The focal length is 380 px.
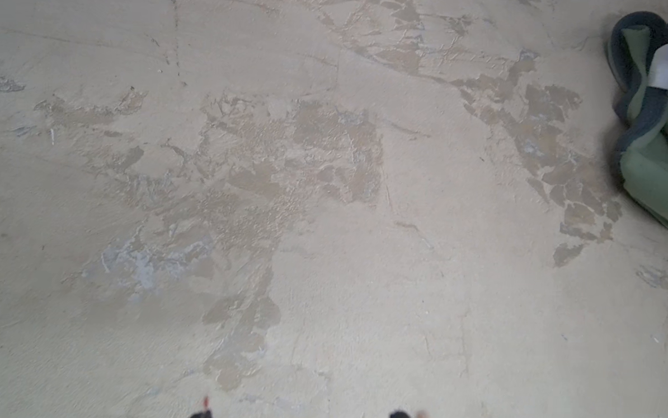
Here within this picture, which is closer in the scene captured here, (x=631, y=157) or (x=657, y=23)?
(x=631, y=157)

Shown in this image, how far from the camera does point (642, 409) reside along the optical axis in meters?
0.288

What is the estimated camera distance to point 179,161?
26.5 centimetres

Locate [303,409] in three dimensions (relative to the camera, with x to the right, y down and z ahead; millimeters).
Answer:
(-20, 116, 228)

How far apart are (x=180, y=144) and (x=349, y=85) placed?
0.148m

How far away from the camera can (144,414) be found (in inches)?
8.07

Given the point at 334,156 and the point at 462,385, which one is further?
the point at 334,156

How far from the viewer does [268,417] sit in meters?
0.222

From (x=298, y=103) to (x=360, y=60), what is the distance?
7.5 cm

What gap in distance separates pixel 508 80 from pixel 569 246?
154 mm

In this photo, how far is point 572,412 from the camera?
0.896 feet

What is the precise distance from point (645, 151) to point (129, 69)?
0.447 m

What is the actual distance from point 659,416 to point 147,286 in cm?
36.8

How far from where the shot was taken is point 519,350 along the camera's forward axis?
280 mm

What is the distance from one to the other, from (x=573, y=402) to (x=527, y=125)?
0.215m

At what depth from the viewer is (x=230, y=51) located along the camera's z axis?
31.0 centimetres

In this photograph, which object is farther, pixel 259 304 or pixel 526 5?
pixel 526 5

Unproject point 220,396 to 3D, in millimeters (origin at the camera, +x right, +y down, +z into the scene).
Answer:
(-70, 106, 219)

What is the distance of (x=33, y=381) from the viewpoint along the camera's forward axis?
0.196 m

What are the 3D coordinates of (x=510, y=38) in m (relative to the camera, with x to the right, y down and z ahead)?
(0.173, -0.158, 0.399)

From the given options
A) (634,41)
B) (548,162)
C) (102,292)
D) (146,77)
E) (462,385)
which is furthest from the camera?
(634,41)

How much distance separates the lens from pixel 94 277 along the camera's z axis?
223 millimetres

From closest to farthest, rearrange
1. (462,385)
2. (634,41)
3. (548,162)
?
(462,385) → (548,162) → (634,41)
